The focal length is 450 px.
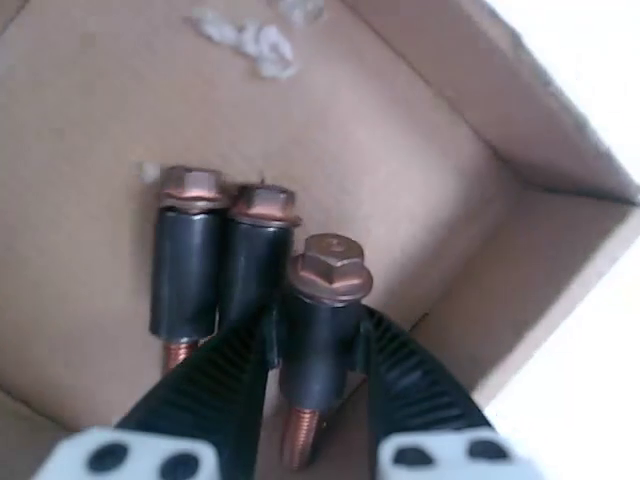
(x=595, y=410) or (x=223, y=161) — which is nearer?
(x=223, y=161)

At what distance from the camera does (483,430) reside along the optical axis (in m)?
0.080

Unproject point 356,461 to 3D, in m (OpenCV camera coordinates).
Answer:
(0.007, 0.060, 0.122)

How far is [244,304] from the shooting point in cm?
11.9

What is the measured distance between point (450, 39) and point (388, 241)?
58 millimetres

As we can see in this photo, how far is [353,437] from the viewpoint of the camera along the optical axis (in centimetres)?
12.9

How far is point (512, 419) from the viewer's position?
0.154 m

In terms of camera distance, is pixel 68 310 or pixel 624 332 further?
pixel 624 332

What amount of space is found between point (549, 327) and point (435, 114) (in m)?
0.066

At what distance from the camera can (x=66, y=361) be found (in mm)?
131

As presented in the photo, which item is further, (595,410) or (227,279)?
(595,410)

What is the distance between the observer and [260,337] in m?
0.109

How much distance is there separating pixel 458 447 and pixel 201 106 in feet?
0.337

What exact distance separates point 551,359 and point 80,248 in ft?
0.497

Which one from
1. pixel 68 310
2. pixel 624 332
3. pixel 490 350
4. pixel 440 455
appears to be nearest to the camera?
pixel 440 455

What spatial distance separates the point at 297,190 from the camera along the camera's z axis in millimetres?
130

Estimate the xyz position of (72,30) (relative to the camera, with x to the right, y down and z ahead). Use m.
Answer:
(-0.066, -0.054, 0.117)

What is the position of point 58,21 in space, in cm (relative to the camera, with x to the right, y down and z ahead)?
(-7.0, -5.7, 11.6)

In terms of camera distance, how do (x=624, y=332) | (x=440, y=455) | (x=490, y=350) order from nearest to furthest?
(x=440, y=455)
(x=490, y=350)
(x=624, y=332)

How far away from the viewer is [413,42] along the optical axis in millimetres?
113

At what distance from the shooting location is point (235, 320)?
116 mm

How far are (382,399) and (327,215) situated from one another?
59mm

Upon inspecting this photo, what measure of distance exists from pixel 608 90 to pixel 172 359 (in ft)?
0.504
